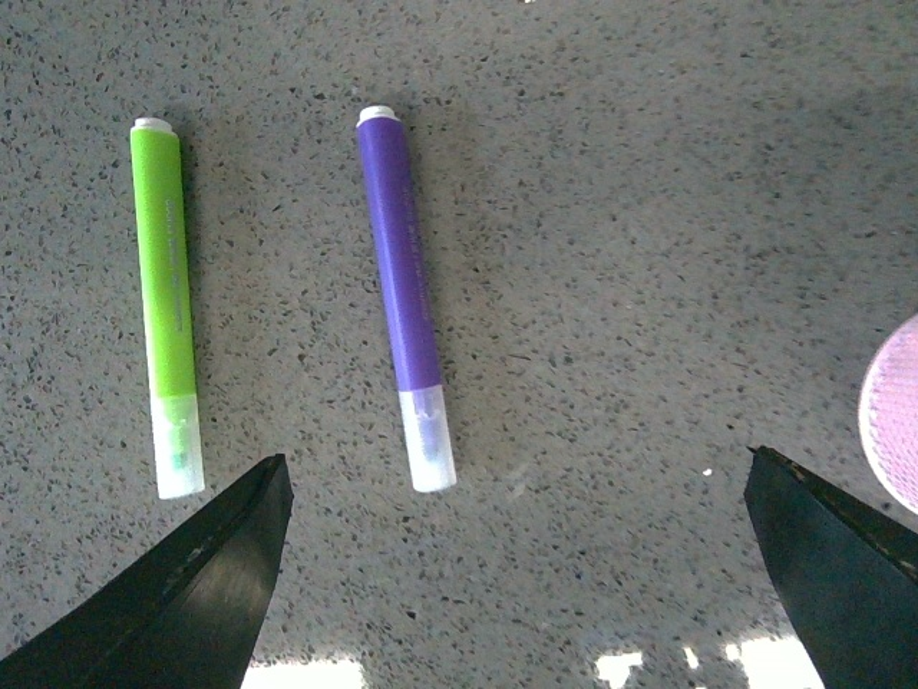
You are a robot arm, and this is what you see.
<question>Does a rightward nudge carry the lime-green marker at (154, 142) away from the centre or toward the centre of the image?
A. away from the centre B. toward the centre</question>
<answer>B. toward the centre</answer>
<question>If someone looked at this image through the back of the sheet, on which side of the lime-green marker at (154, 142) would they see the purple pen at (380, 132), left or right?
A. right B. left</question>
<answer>B. left</answer>
